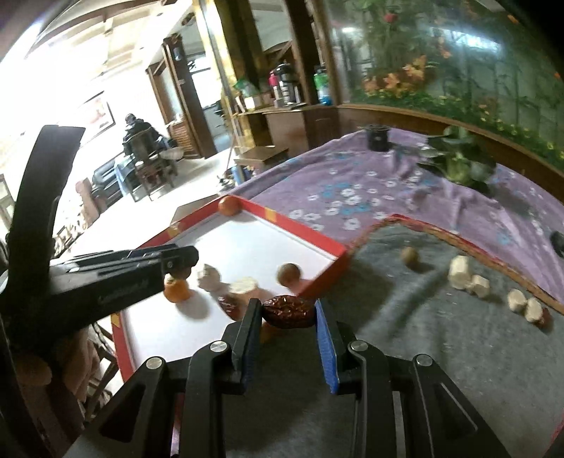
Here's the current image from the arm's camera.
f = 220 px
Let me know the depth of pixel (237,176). 185.3 centimeters
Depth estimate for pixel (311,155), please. 49.2 centimeters
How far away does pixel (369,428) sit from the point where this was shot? 3.9 centimeters
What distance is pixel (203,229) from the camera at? 34.8 centimeters
